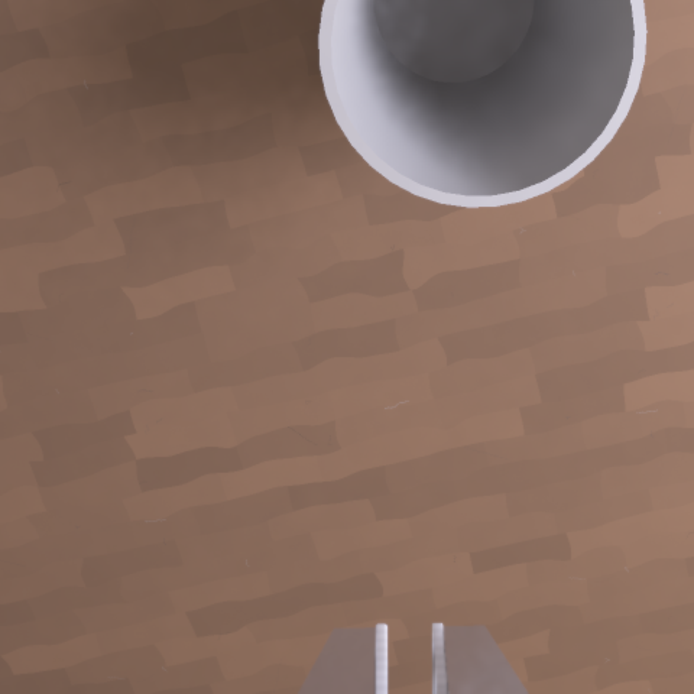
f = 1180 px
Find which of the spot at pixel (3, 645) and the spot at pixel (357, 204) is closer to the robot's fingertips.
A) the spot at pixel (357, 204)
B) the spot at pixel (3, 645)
A

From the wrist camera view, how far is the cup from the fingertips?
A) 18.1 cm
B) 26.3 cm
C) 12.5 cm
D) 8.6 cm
B

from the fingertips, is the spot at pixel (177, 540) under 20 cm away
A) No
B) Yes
A

